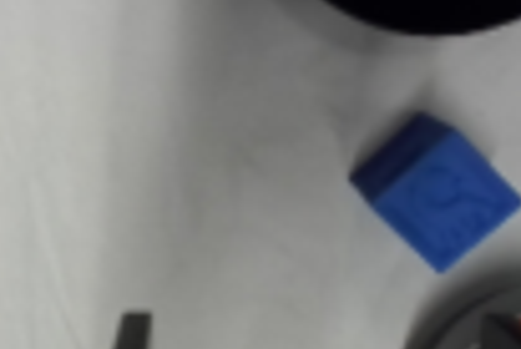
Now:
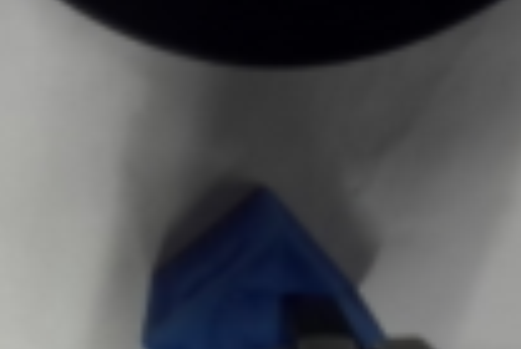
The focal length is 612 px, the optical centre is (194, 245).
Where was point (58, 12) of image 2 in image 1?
[294, 15]
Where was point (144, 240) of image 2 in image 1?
[344, 153]
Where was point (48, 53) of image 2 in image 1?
[287, 40]
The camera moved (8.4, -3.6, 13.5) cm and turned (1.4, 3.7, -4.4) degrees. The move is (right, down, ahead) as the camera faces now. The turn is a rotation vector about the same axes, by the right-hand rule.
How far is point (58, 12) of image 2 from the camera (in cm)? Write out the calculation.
Same point in image 1: (294, 15)
Lens distortion: small
Without the rotation = (294, 15) rotated by (-1.4, -3.7, 4.4) degrees = (270, 41)
Disparity in x = 270 − 58 = 212 px
Pixels from centre = 270 − 194 = 76 px
Depth = (focal length × move right − pixels from centre × move ahead) ÷ disparity = (612 × 8.4 − 76 × 13.5) ÷ 212 = (5140.8 − 1026) ÷ 212 = 4114.8 ÷ 212 = 19.4 cm
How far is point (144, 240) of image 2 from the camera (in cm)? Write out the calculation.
Same point in image 1: (344, 153)
Lens distortion: small
Without the rotation = (344, 153) rotated by (-1.4, -3.7, 4.4) degrees = (308, 179)
Disparity in x = 308 − 144 = 164 px
Pixels from centre = 308 − 194 = 114 px
Depth = (focal length × move right − pixels from centre × move ahead) ÷ disparity = (612 × 8.4 − 114 × 13.5) ÷ 164 = (5140.8 − 1539) ÷ 164 = 3601.8 ÷ 164 = 22.0 cm
